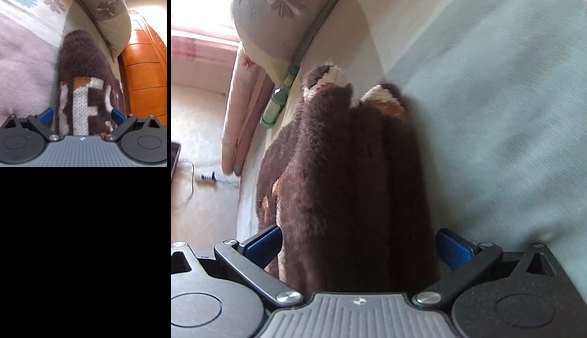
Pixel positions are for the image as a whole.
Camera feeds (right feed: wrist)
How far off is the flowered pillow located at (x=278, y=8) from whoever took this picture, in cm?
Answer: 43.2 cm
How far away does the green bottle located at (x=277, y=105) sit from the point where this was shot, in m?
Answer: 0.625 m
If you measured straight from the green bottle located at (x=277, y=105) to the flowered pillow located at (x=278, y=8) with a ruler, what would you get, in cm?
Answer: 28.1 cm
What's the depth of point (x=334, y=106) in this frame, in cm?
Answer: 13.6 cm
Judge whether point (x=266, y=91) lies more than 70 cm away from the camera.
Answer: yes
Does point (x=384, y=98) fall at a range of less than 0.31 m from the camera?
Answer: yes
